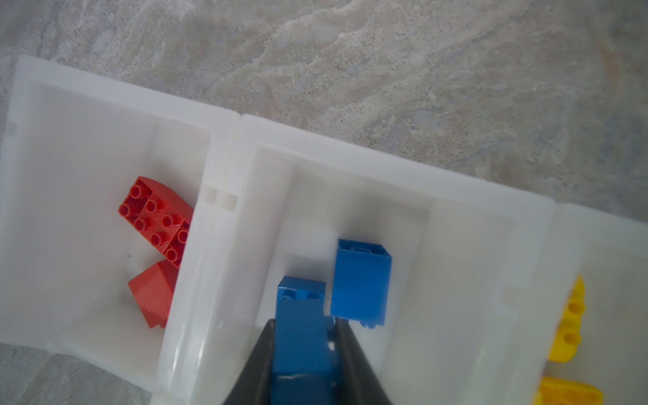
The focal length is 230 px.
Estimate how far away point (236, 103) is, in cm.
17.7
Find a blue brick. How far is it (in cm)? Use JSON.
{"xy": [361, 280], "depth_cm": 13.1}
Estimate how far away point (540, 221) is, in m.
0.078
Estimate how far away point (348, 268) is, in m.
0.133
